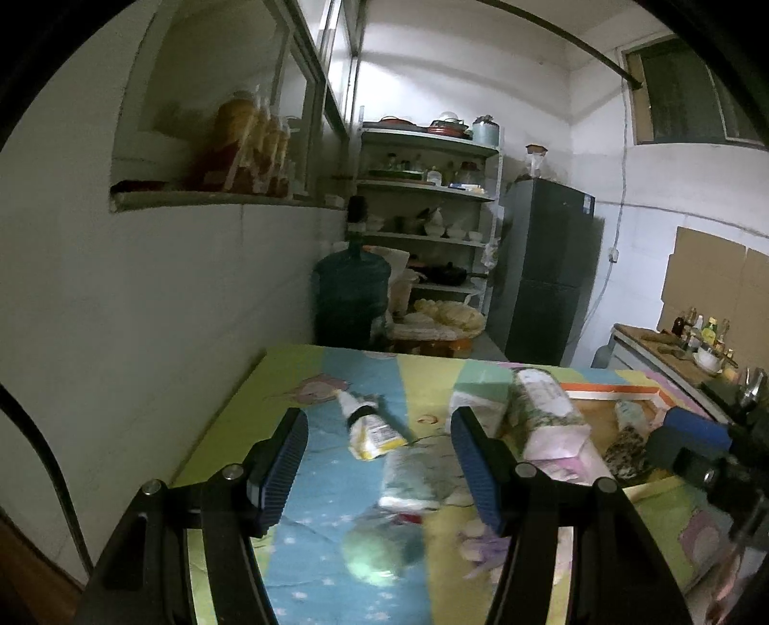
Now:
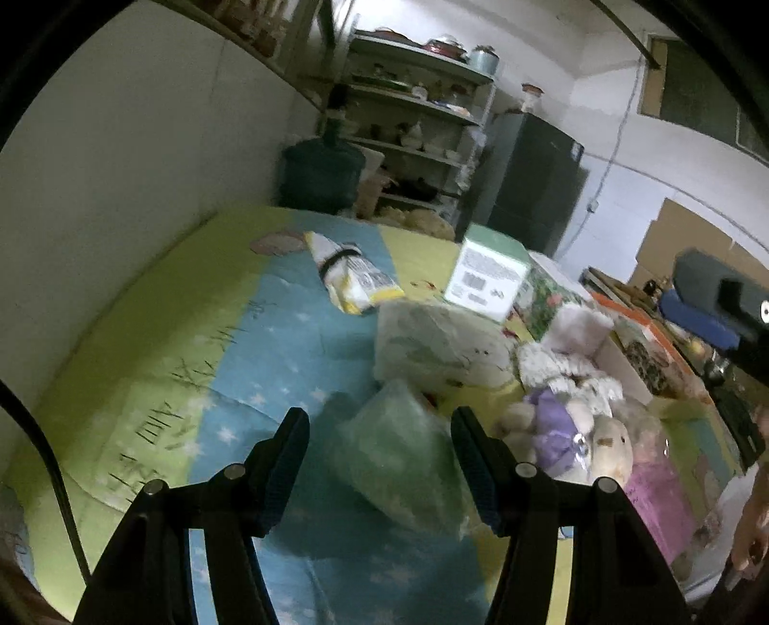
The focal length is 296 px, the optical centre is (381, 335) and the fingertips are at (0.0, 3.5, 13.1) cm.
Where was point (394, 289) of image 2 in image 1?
[396, 439]
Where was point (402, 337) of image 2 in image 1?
[395, 482]
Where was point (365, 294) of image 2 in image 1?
[375, 447]
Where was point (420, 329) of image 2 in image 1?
[408, 474]
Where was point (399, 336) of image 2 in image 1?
[394, 481]
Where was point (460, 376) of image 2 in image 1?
[434, 505]
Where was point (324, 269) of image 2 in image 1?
[349, 423]
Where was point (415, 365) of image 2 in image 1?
[401, 501]
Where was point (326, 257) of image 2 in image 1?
[349, 413]
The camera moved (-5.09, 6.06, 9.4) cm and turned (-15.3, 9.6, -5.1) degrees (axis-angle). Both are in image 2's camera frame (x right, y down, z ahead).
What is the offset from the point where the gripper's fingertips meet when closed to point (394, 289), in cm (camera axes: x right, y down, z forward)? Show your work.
In image 1: (396, 439)
Lens distortion: too large to triangulate
Estimated depth ≈ 21.6 cm
Right of the camera = (x − centre x) × depth ÷ focal length = (394 − 381) × 21.6 ÷ 296 = 0.9 cm
Down from the camera = (y − centre y) × depth ÷ focal length = (289 − 335) × 21.6 ÷ 296 = -3.4 cm
From the fingertips = (right, down, depth) − fingertips = (0.9, -3.4, 21.6) − (0.0, 3.5, 13.1) = (0.9, -6.9, 8.5) cm
If I closed now, would that point be between the fingertips? no
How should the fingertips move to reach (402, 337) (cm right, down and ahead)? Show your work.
In image 1: (395, 482)
Lens distortion: small
Corrected for the turn = (395, 482) rotated by (15.3, -9.6, 5.1) degrees = (337, 392)
Shift in x = 337 − 402 = -65 px
Pixels from centre = 337 − 381 = -44 px
Depth = (focal length × move right − pixels from centre × move ahead) ÷ shift = (296 × (-5.09) − (-44) × 9.4) ÷ (-65) = (-1506.64 − (-413.6)) ÷ (-65) = -1093.04 ÷ (-65) = 16.8 cm
Right of the camera = (x − centre x) × depth ÷ focal length = (402 − 381) × 16.8 ÷ 296 = 1.2 cm
Down from the camera = (y − centre y) × depth ÷ focal length = (337 − 335) × 16.8 ÷ 296 = 0.1 cm
From the fingertips = (right, down, depth) − fingertips = (1.2, 0.1, 16.8) − (0.0, 3.5, 13.1) = (1.2, -3.4, 3.7) cm
If I closed now, would that point be between the fingertips? no
